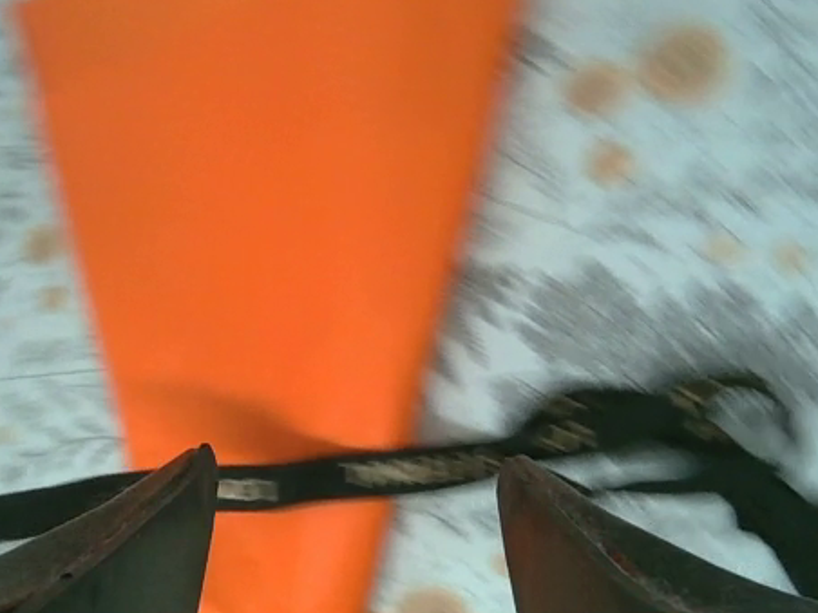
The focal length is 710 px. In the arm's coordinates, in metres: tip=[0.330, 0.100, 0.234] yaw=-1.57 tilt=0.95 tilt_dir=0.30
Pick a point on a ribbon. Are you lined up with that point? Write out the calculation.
Ribbon: at (379, 471)
Where the gripper would land, going straight down: (533, 426)
Error right in the image ≈ -0.072 m
Error up in the image ≈ -0.022 m
Image right, in the arm's axes = (cos(yaw), sin(yaw)) = (cos(-1.57), sin(-1.57)) = (0.001, -1.000)
Image up, in the arm's axes = (-sin(yaw), cos(yaw)) = (1.000, 0.001)
Move = error right × image right + error up × image up = -0.072 × (0.001, -1.000) + (-0.022) × (1.000, 0.001) = (-0.022, 0.072) m
New position = tip + move = (0.330, 0.100) + (-0.022, 0.072) = (0.308, 0.172) m
Distance to move = √((-0.022)² + 0.072²) = 0.075 m
Lined up (within 0.02 m)? 0.075 ≥ 0.02, so no
